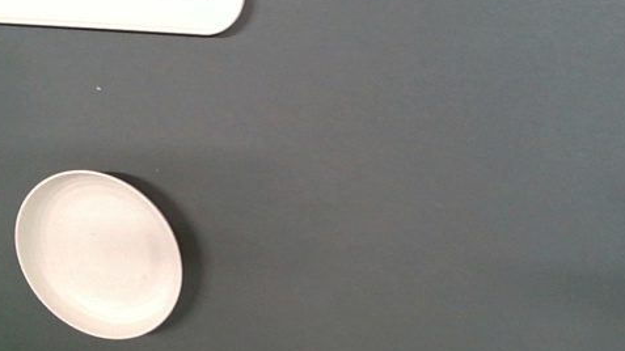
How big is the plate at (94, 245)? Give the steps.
Physical size ≈ 19.8 cm
Edge pixels: (33, 189), (164, 320)
Size in pixels = √((164 − 33)² + (320 − 189)²) = 185 px
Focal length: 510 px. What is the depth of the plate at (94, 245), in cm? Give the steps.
Distance = focal length × physical size / size in pixels = 510 × 19.8 / 185 = 54.6 cm
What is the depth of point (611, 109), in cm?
41.6
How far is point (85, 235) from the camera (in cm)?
56.2
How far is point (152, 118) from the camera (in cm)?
50.7
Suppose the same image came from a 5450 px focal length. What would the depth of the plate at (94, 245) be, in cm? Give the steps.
Distance = focal length × physical size / size in pixels = 5450 × 19.8 / 185 = 583.3 cm
